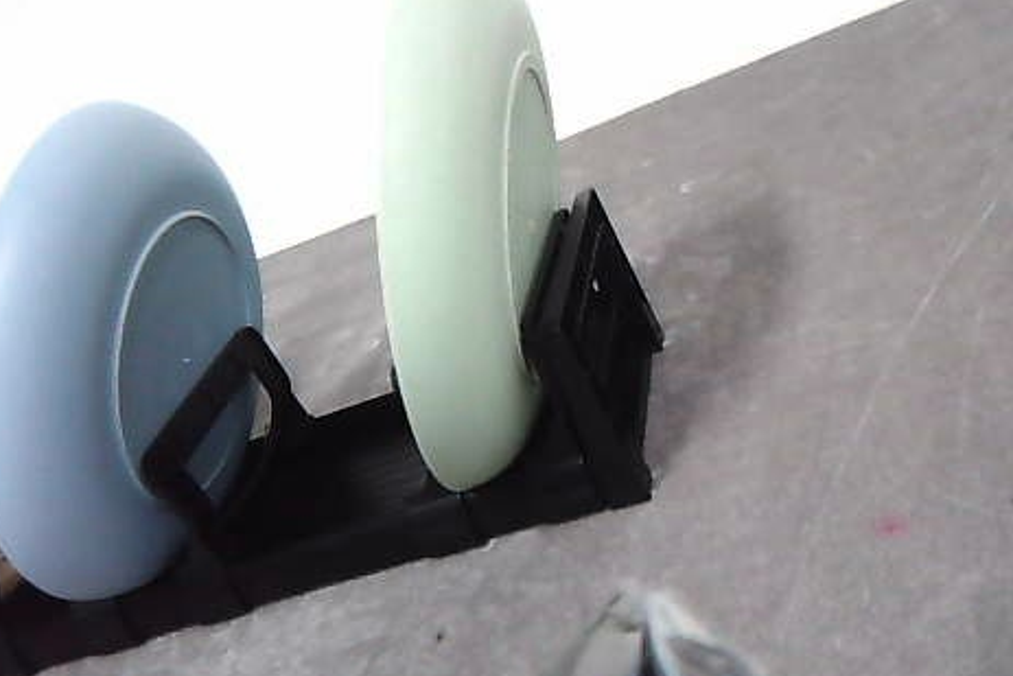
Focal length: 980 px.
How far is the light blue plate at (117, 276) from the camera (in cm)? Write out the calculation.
Actual span ≈ 17.8 cm
Opposite edges: (17, 570), (177, 127)
Apparent span = √((177 − 17)² + (570 − 127)²) = 471 px
Distance from the camera = focal length × actual span / apparent span = 980 × 17.8 / 471 = 37.0 cm
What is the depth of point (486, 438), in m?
0.326
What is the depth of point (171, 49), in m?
0.754
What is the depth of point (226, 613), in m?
0.406
